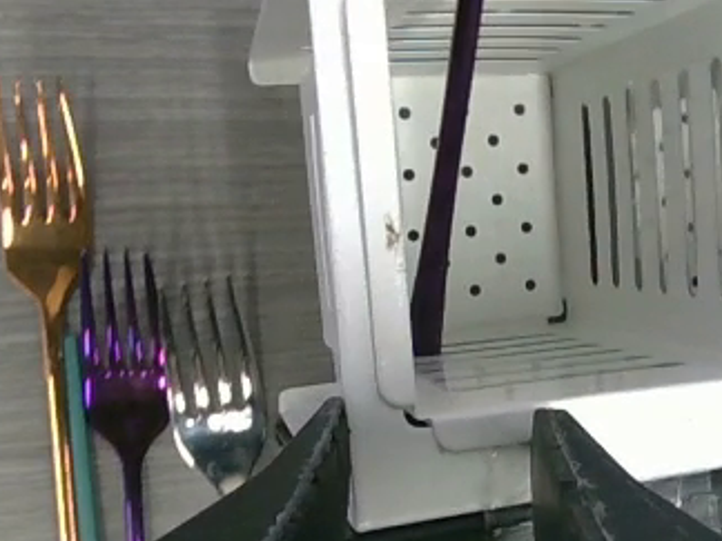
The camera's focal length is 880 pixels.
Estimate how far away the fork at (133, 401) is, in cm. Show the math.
Actual span ~ 2.2 cm
Edges: (85, 405), (165, 399)
Span in the image = sqrt((165 - 85)**2 + (405 - 399)**2) = 80 px
Distance = focal length * actual span / span in the image = 880 * 2.2 / 80 = 24.2 cm
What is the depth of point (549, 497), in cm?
12.3
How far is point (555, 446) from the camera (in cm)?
12.4
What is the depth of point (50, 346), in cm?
24.5
